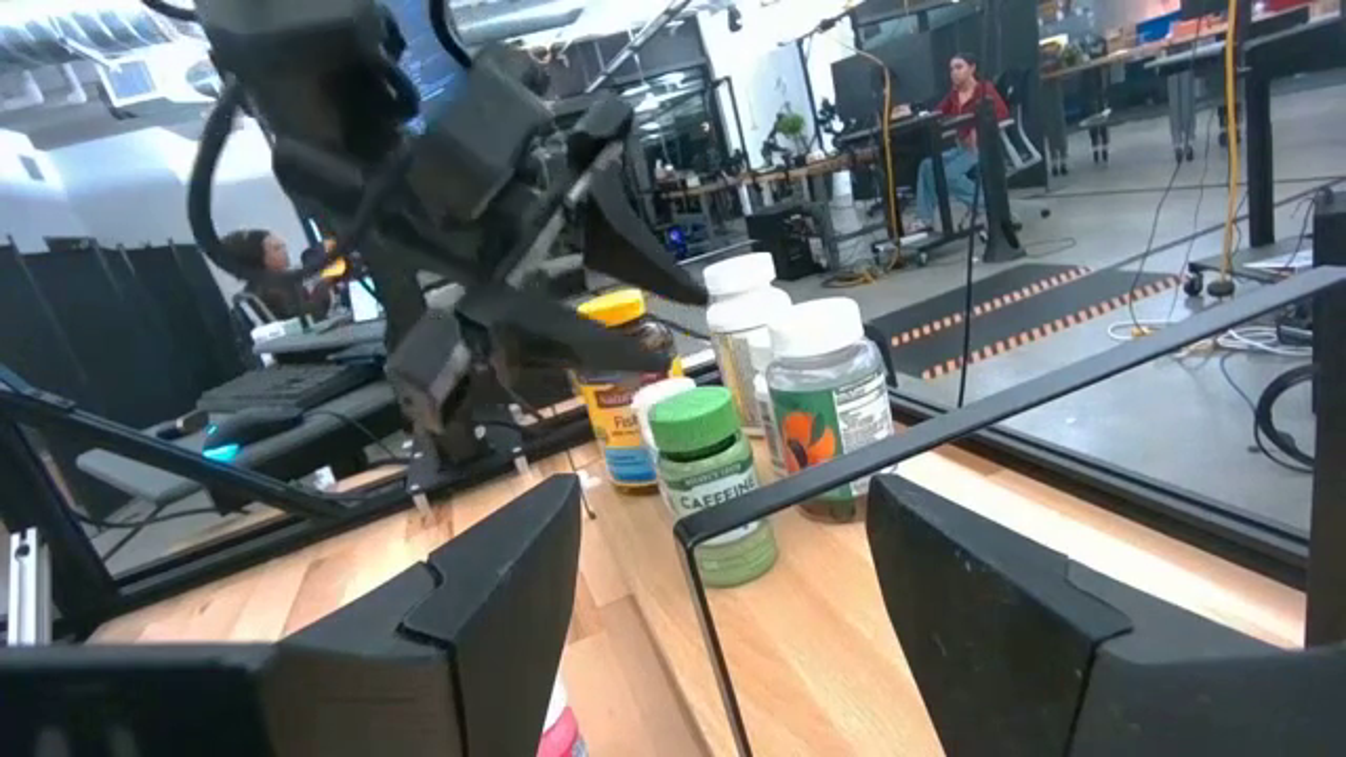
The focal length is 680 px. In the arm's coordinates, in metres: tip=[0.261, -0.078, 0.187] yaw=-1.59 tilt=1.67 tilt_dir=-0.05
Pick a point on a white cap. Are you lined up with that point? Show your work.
White cap: pixel (821, 326)
Spot straight below the gripper: below the image
Gap right in the image ≈ 0.063 m
Gap up in the image ≈ 0.259 m
Image right, in the arm's axes = (cos(yaw), sin(yaw)) = (cos(-1.59), sin(-1.59)) = (-0.019, -1.000)
Image up, in the arm's axes = (-sin(yaw), cos(yaw)) = (1.000, -0.019)
Move = gap right × image right + gap up × image up = 0.063 × (-0.019, -1.000) + 0.259 × (1.000, -0.019) = (0.258, -0.068) m
New position = tip + move = (0.261, -0.078) + (0.258, -0.068) = (0.519, -0.146) m
Distance to move = √(0.258² + (-0.068)²) = 0.267 m
Lined up (within 0.02 m)? 0.267 ≥ 0.02, so no
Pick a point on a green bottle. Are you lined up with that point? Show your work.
Green bottle: pixel (707, 472)
Spot straight below the gripper: below the image
Gap right in the image ≈ -0.015 m
Gap up in the image ≈ 0.239 m
Image right, in the arm's axes = (cos(yaw), sin(yaw)) = (cos(-1.59), sin(-1.59)) = (-0.019, -1.000)
Image up, in the arm's axes = (-sin(yaw), cos(yaw)) = (1.000, -0.019)
Move = gap right × image right + gap up × image up = -0.015 × (-0.019, -1.000) + 0.239 × (1.000, -0.019) = (0.239, 0.010) m
New position = tip + move = (0.261, -0.078) + (0.239, 0.010) = (0.500, -0.068) m
Distance to move = √(0.239² + 0.010²) = 0.239 m
Lined up (within 0.02 m)? 0.239 ≥ 0.02, so no
